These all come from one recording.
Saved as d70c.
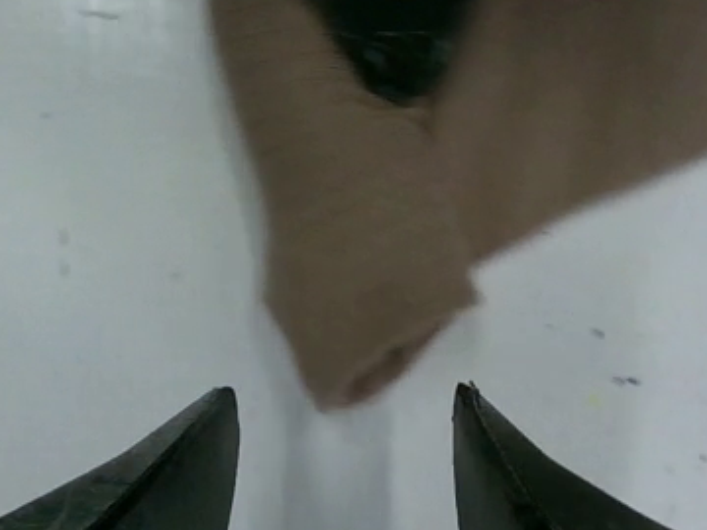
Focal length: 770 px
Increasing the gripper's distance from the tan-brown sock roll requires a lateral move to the left.
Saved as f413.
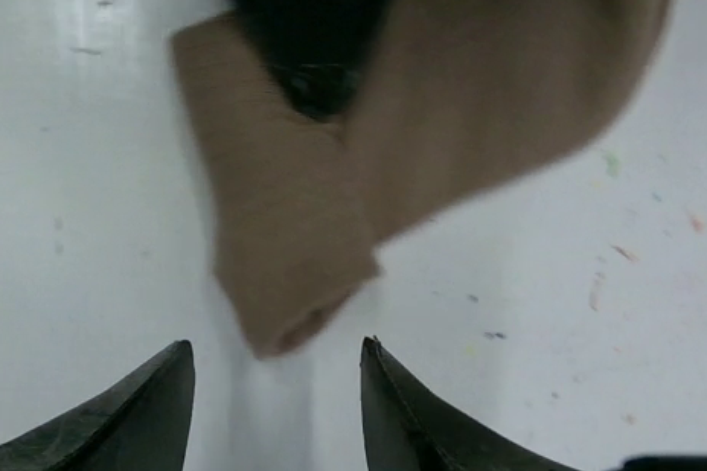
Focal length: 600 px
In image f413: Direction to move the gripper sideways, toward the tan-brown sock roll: right.
